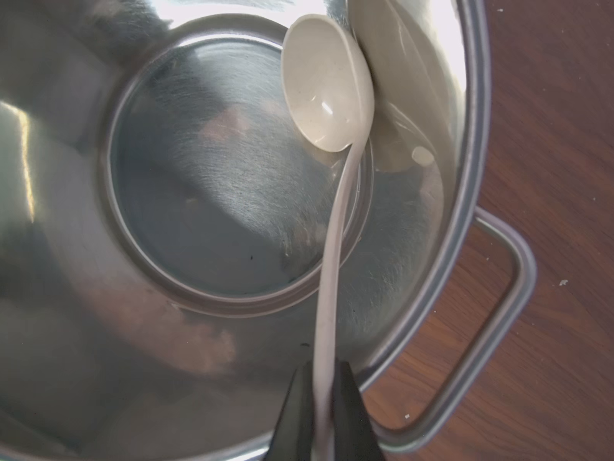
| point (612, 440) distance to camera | 281 millimetres |
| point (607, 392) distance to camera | 280 millimetres |
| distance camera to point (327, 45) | 144 millimetres |
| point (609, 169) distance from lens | 269 millimetres |
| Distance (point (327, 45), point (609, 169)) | 335 millimetres |
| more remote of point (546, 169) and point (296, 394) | point (546, 169) |
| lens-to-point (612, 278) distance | 274 millimetres |
